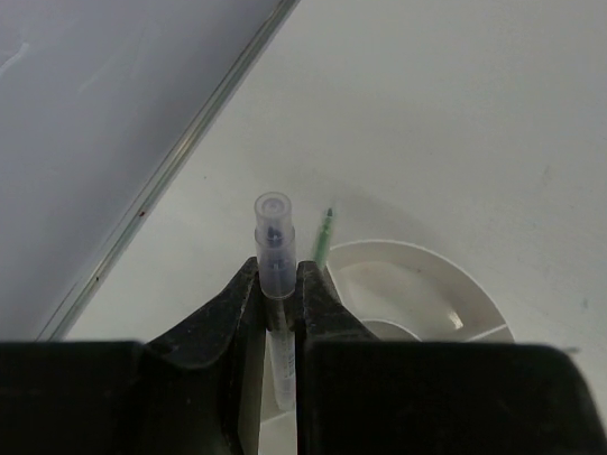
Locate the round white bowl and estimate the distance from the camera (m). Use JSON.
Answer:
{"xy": [443, 277], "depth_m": 0.263}

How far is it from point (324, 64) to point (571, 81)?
0.645ft

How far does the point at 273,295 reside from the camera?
0.122 meters

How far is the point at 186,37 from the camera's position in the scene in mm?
374

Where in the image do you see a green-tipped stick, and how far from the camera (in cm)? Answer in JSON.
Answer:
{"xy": [325, 237], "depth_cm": 34.1}

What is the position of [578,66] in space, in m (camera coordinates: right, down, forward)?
(0.214, -0.125, 0.339)

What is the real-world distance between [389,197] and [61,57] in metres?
0.254

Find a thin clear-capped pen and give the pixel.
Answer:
(276,229)

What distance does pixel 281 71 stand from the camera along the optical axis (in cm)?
38.9

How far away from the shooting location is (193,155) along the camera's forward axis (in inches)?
15.28

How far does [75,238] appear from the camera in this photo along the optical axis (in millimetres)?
393

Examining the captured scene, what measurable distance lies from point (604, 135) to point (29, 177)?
428 millimetres

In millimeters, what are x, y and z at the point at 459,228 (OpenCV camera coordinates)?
(117, 0, 331)

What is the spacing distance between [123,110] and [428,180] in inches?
9.97

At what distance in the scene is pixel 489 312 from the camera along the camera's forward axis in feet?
0.769

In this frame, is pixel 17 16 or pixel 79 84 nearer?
pixel 17 16

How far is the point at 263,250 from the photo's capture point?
11.5cm

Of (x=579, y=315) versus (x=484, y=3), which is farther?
(x=484, y=3)

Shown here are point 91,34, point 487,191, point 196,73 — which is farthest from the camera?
point 196,73

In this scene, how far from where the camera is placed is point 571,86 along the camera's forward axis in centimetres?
33.7
